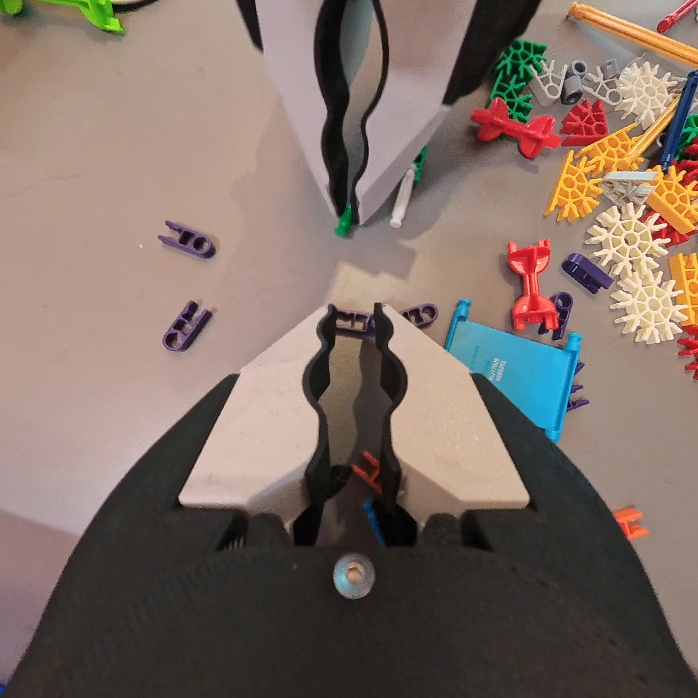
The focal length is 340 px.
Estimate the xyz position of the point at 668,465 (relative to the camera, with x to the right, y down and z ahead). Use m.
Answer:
(0.157, 0.057, 0.161)

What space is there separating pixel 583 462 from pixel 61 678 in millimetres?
189

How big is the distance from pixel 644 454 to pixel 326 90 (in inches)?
8.29

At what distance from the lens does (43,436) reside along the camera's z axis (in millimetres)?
145

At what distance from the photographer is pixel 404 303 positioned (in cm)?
16.3

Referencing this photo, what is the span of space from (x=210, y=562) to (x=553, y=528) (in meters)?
0.06

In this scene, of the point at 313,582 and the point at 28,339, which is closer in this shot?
the point at 313,582

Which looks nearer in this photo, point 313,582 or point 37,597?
point 313,582

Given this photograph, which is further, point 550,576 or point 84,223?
point 84,223

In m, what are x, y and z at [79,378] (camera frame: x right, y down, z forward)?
(-0.117, 0.012, 0.149)

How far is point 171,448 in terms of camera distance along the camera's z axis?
0.07m

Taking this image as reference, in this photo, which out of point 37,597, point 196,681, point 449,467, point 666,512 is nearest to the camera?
point 196,681

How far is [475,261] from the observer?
16.8 cm

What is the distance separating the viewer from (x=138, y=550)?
58mm

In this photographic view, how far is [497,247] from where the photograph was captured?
16.9 centimetres

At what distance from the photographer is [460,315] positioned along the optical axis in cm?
15.8

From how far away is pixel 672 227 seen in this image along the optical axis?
0.17 meters

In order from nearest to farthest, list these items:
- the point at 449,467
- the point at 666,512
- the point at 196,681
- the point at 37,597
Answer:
1. the point at 196,681
2. the point at 449,467
3. the point at 37,597
4. the point at 666,512

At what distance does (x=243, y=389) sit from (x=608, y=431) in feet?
0.57

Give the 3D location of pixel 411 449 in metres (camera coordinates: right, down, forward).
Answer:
(0.014, 0.021, 0.073)

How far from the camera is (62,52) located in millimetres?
166

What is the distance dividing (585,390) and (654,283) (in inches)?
2.61

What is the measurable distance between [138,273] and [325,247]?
0.09 metres
